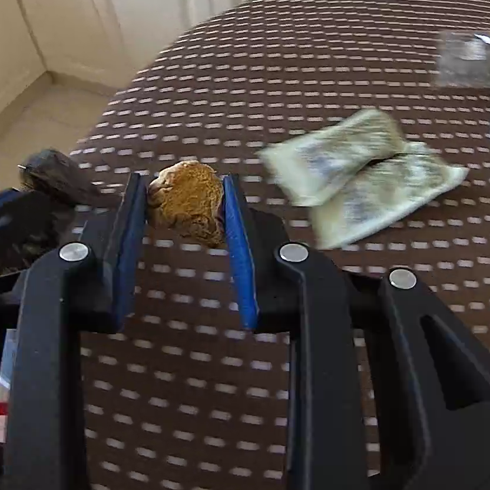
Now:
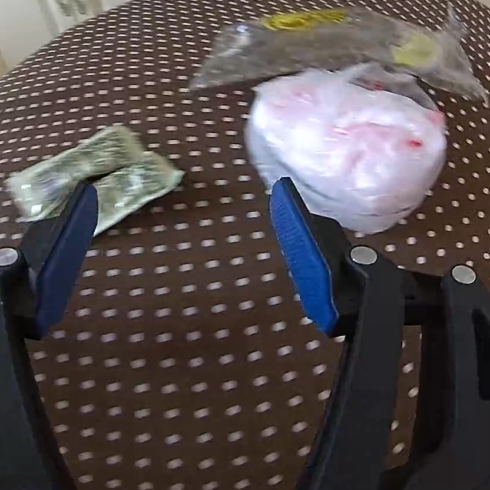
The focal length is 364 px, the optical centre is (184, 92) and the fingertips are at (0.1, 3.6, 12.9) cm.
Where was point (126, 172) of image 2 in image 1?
[405, 161]
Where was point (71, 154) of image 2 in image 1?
[339, 131]
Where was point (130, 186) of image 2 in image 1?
[411, 176]
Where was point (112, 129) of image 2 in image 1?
[373, 111]
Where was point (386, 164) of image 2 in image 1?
out of view
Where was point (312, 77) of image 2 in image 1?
out of view
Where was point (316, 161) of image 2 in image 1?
out of view
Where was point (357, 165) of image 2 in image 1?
out of view
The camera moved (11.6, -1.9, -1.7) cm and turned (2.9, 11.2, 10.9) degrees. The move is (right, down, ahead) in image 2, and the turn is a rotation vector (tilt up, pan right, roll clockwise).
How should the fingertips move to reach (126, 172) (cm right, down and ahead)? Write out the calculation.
Same point in image 1: (405, 161)
Lens distortion: too large to triangulate
Depth ≈ 19.3 cm
Right of the camera ≈ -3.1 cm
Down from the camera ≈ 4.4 cm
Offset = (right, down, depth) - fingertips = (-3.1, 4.4, 19.3) - (0.1, 3.6, 12.9) = (-3.2, 0.8, 6.4) cm
If I closed now, would that point be between the fingertips? no
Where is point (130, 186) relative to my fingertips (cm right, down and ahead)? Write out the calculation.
Same point in image 1: (411, 176)
Lens distortion: too large to triangulate
Depth ≈ 18.6 cm
Right of the camera ≈ -2.8 cm
Down from the camera ≈ 5.0 cm
Offset = (right, down, depth) - fingertips = (-2.8, 5.0, 18.6) - (0.1, 3.6, 12.9) = (-2.9, 1.4, 5.7) cm
If I closed now, would that point be between the fingertips? no
